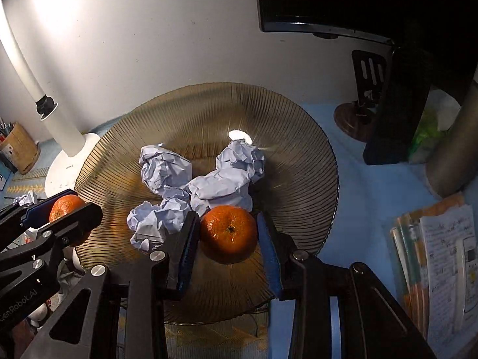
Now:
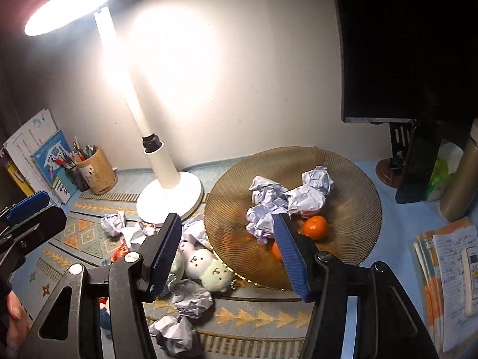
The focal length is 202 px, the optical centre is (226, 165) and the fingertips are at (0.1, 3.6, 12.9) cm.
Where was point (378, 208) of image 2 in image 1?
[332, 176]
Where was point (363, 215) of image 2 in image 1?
[313, 189]
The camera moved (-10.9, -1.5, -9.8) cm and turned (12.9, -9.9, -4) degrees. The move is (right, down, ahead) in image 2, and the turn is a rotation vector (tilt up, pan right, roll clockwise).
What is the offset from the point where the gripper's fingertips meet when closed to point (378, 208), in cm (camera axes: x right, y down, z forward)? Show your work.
Match in image 1: (332, 176)
Lens distortion: too large to triangulate
Depth: about 22.6 cm
Right of the camera: about 22.0 cm
Down from the camera: about 6.2 cm
Offset = (right, down, depth) - fingertips = (22.0, 6.2, 22.6) - (0.1, 3.6, 12.9) = (21.9, 2.6, 9.7) cm
Is that point where the fingertips would close? no
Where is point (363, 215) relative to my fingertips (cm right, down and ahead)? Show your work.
Match in image 1: (313, 189)
Lens distortion: too large to triangulate
Depth: about 25.8 cm
Right of the camera: about 21.6 cm
Down from the camera: about 7.9 cm
Offset = (right, down, depth) - fingertips = (21.6, 7.9, 25.8) - (0.1, 3.6, 12.9) = (21.5, 4.3, 12.9) cm
Is that point where the fingertips would close? no
